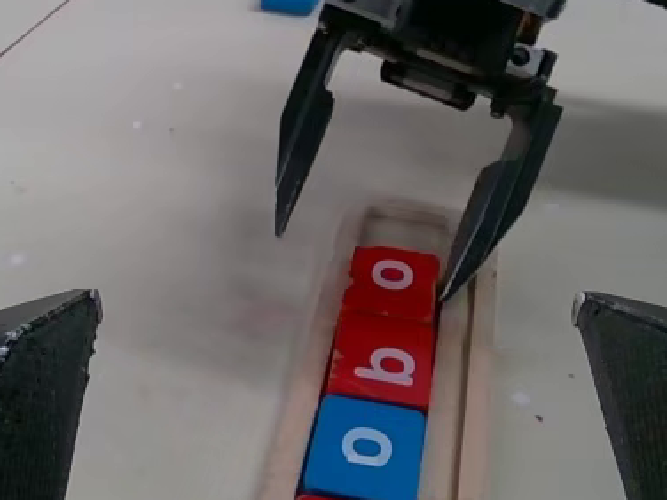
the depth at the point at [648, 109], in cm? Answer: Approximately 34.2 cm.
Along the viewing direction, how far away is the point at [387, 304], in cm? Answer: About 23.8 cm.
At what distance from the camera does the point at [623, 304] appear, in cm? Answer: I'd estimate 9.5 cm.
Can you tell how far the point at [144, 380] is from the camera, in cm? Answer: It's about 22.0 cm away.
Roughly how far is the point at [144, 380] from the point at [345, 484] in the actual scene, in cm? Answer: About 7.3 cm.
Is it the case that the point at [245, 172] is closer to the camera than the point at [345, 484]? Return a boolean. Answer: False
